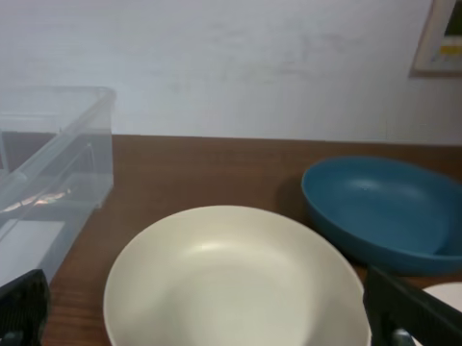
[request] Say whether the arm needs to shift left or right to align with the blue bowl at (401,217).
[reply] right
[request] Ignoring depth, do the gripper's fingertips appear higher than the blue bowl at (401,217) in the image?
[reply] no
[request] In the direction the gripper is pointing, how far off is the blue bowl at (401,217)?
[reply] 26.8 centimeters
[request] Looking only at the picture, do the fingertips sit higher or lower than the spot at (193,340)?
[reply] higher
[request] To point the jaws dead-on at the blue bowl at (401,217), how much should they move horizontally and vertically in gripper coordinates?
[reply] right: 25.8 centimeters, down: 14.8 centimeters
